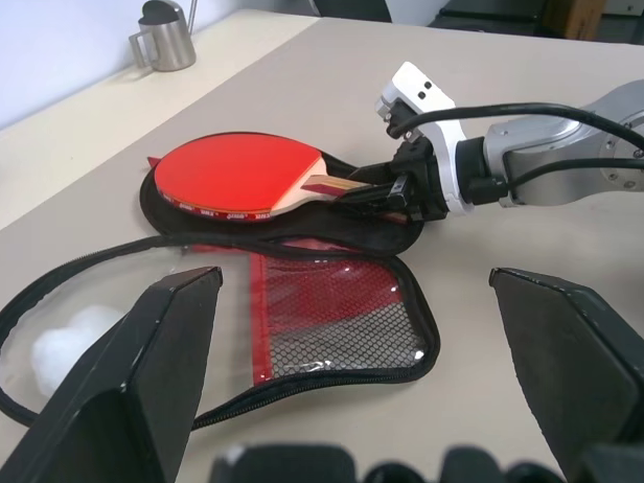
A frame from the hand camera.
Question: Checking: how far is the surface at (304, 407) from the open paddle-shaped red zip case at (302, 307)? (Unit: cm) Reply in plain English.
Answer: The open paddle-shaped red zip case at (302, 307) lies at a distance from the surface at (304, 407) of about 7.1 centimetres.

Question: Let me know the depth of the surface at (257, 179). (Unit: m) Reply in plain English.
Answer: The distance between the lens and the surface at (257, 179) is 0.376 metres.

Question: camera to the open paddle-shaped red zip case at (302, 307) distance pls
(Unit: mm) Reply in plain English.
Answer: In camera coordinates, the open paddle-shaped red zip case at (302, 307) has a depth of 285 millimetres.

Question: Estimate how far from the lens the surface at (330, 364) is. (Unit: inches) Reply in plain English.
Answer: The camera sees the surface at (330, 364) at a depth of 9.6 inches.

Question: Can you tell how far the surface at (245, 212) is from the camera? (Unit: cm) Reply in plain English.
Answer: Looking through the camera, the surface at (245, 212) is about 34.3 centimetres away.

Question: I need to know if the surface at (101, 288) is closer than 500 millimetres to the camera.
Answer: Yes

